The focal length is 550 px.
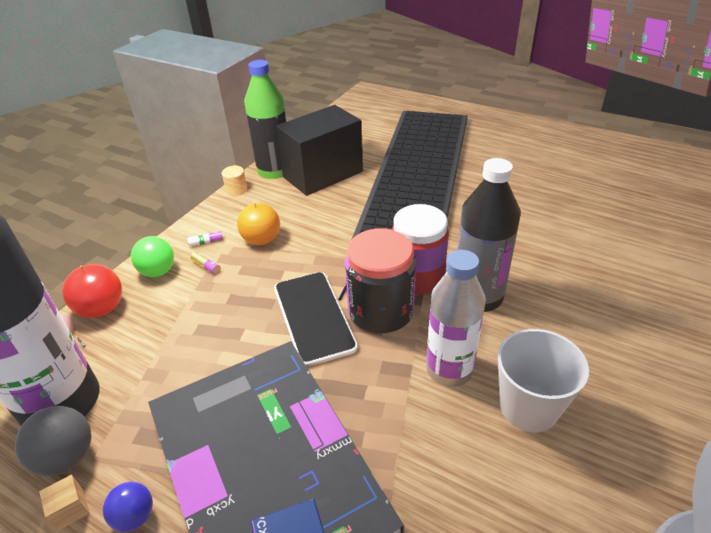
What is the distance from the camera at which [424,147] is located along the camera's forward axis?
0.988m

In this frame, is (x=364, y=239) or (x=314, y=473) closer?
(x=314, y=473)

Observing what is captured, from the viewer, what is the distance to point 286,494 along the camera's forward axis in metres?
0.503

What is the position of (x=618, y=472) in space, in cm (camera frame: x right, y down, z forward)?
(25.6, 20.1, 53.4)

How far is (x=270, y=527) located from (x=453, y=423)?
0.965ft

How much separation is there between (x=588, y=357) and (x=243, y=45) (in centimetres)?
155.7

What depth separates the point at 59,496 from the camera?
0.507 meters

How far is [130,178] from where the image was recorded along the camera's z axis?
256.8cm

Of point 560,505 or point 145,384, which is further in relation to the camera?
point 145,384

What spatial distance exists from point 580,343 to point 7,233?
0.612 metres

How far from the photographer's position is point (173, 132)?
1904mm

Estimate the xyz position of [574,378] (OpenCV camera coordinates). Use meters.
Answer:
(0.221, 0.114, 0.553)

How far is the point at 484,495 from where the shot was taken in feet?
1.712

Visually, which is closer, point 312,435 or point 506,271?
point 312,435

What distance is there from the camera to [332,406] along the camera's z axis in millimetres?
602

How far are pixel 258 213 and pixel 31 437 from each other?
0.394 m

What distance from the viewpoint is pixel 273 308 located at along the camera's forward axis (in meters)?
0.718
